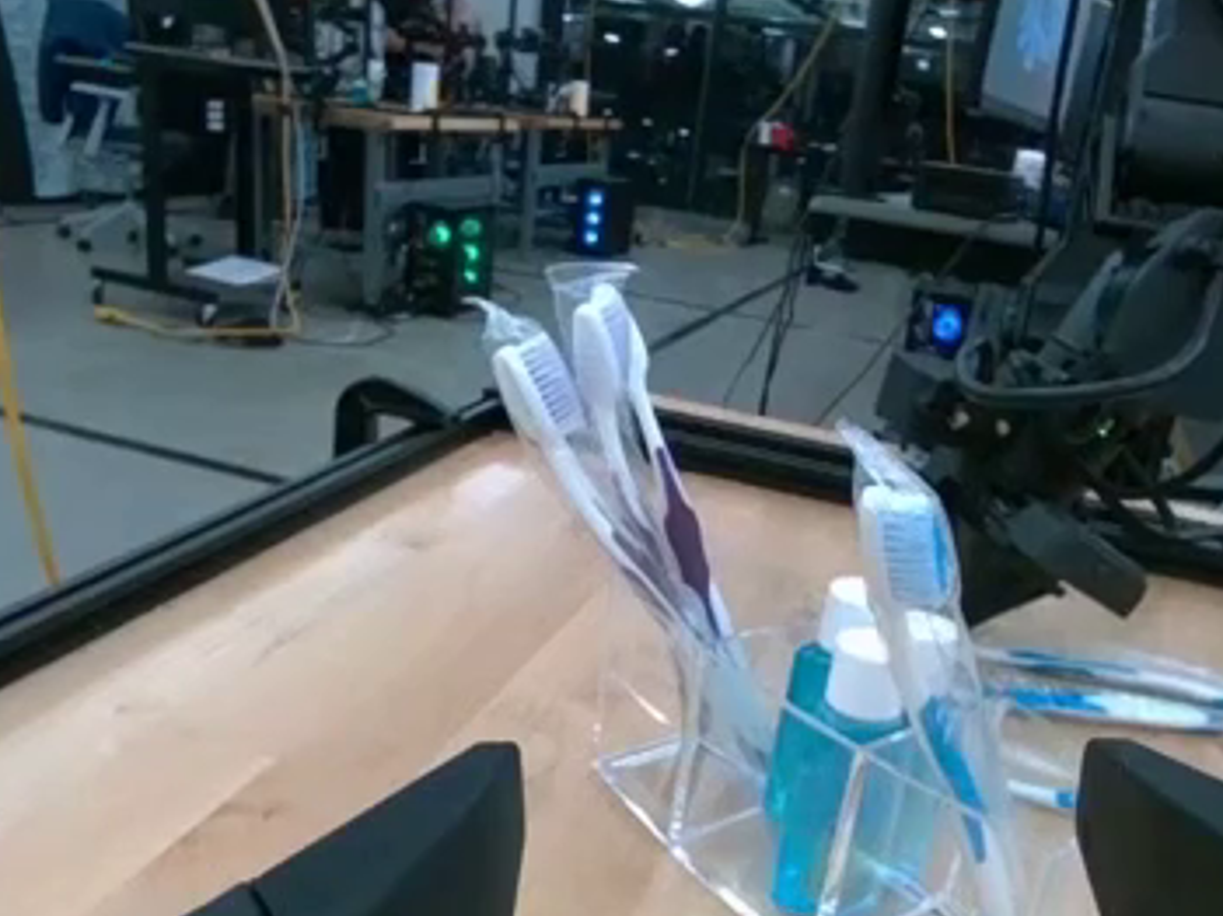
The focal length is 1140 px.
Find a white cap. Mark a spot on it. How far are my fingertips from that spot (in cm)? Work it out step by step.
Where the fingertips would meet: at (796, 780), depth ≈ 11.0 cm
White cap: at (864, 693), depth ≈ 33.7 cm
Ahead = object depth - fingertip depth = 33.7 - 11.0 = 22.7 cm
Right of the fingertips ≈ 4.1 cm
Down from the fingertips ≈ 1.4 cm
Straight-line distance = √(ahead² + right² + down²) = √(22.7² + 4.1² + 1.4²) = 23.1 cm
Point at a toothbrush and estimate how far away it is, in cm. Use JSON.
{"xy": [903, 519], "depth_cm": 29.3}
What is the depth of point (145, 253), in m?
3.83
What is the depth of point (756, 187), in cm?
389.7
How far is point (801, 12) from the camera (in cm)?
379.7
